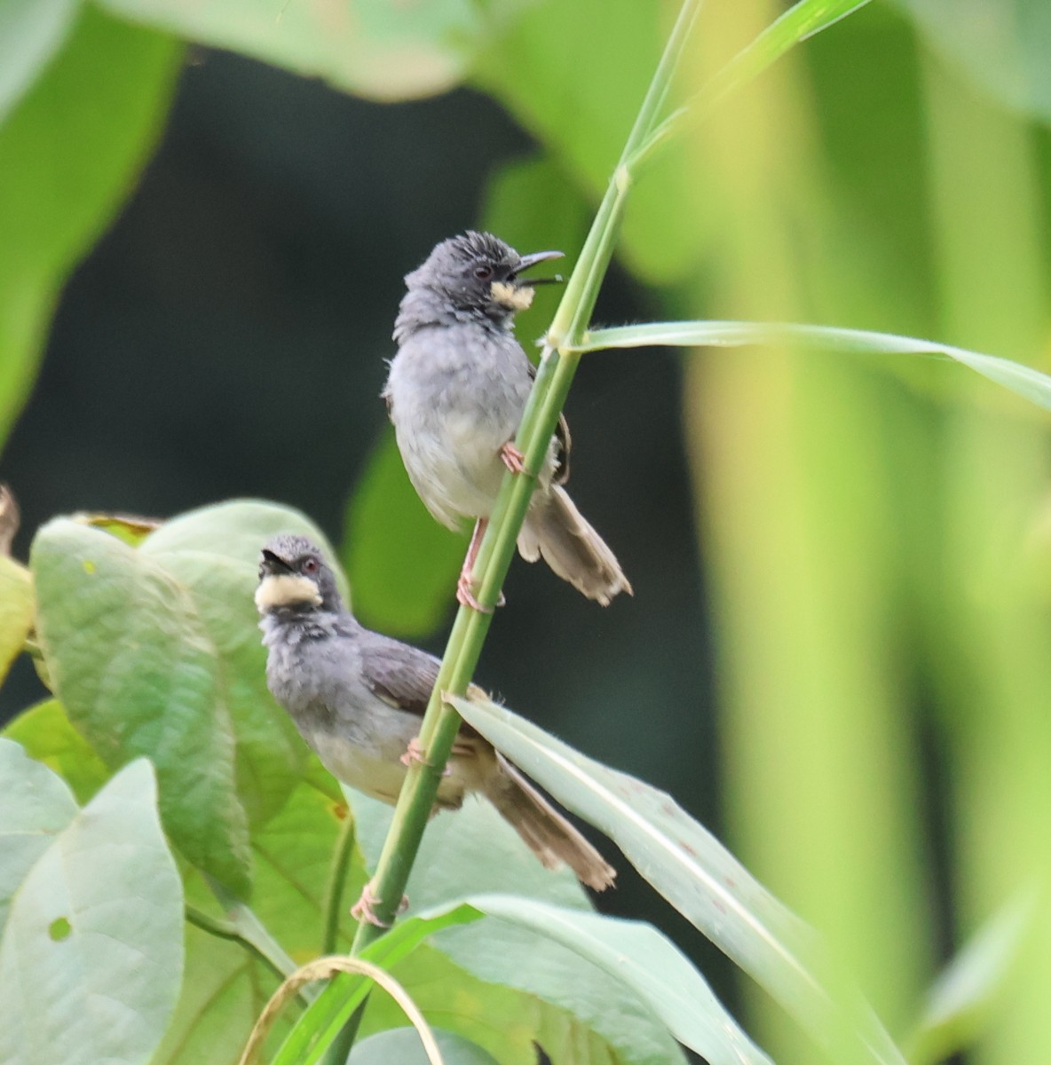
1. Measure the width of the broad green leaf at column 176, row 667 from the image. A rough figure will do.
6 cm.
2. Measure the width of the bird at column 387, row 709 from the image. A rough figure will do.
4 cm.
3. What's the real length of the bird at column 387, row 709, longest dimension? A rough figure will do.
11 cm.
